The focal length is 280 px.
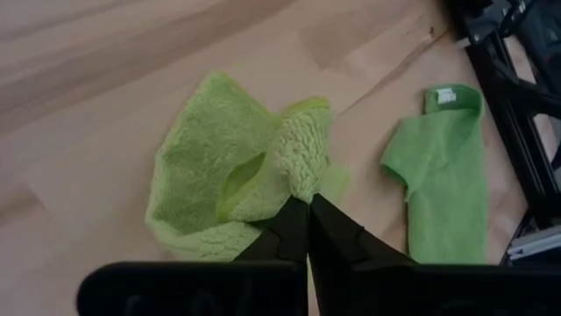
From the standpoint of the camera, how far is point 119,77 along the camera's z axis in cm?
19.5

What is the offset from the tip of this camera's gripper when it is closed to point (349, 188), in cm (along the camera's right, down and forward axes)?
(5.8, 0.9, 18.2)

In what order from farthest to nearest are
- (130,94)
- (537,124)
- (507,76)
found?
(537,124), (507,76), (130,94)

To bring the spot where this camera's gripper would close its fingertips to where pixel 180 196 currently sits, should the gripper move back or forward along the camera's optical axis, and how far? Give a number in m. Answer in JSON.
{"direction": "forward", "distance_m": 0.086}

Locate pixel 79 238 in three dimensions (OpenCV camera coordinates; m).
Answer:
(-0.129, 0.049, 0.178)

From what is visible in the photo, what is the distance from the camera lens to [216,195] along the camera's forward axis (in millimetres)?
209

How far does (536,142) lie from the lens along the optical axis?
47.4 centimetres

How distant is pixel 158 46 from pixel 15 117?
98mm

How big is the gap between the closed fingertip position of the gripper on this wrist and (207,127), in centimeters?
12.8

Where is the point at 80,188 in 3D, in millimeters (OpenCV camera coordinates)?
(-129, 17, 180)

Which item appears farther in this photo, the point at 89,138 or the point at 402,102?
the point at 402,102

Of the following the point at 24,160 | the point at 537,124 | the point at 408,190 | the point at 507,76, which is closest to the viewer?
the point at 24,160

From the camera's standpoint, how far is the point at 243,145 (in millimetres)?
222

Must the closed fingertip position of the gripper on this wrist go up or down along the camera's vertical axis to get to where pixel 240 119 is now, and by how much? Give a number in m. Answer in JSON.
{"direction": "up", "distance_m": 0.052}

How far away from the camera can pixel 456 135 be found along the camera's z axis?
349 millimetres

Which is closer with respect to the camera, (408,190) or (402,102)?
(408,190)

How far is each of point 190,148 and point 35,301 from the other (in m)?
0.127

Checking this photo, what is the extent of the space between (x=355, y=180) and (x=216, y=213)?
154 millimetres

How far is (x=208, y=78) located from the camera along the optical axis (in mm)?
224

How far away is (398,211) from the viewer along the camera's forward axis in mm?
325

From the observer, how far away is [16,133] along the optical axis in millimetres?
166

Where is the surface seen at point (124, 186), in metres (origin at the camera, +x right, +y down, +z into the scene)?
(-0.108, 0.017, 0.192)

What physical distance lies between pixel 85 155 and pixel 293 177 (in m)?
0.153

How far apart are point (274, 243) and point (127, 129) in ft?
0.562

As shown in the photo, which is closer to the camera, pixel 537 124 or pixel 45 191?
pixel 45 191

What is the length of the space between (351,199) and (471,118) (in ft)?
0.662

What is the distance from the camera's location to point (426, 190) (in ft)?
1.050
